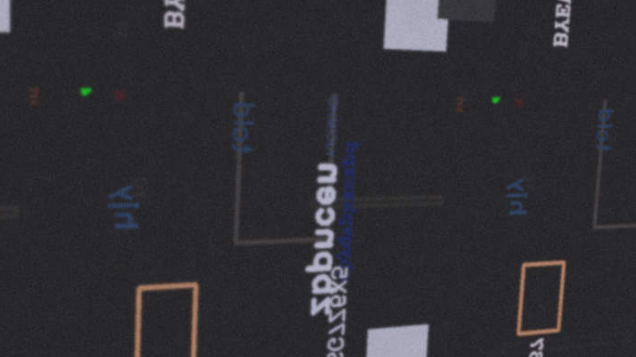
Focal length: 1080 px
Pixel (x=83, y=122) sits 20.9cm from the camera.
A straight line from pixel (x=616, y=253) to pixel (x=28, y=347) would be 14.5cm long.
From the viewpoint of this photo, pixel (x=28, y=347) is 21.1cm away.
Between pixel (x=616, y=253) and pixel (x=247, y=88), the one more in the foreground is pixel (x=247, y=88).
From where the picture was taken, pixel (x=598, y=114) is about 26.1cm away.
